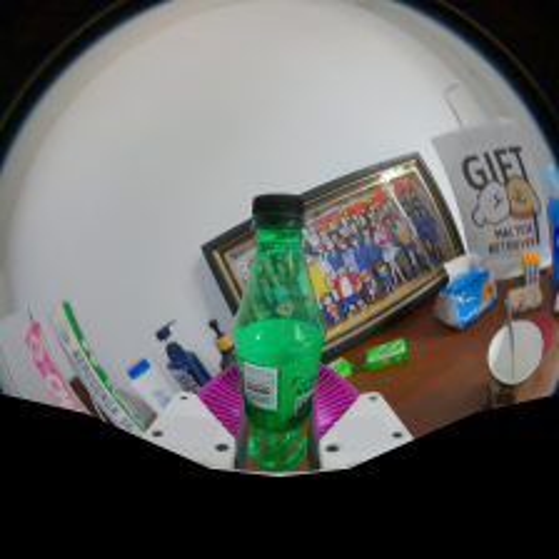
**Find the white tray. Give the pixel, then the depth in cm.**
I can't tell, because I don't see any white tray.

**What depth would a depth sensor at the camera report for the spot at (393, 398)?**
About 26.8 centimeters from the camera.

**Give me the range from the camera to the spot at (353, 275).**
The spot at (353, 275) sits about 46.0 centimeters away.

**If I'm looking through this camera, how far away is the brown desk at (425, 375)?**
Estimated at 26.6 centimeters.

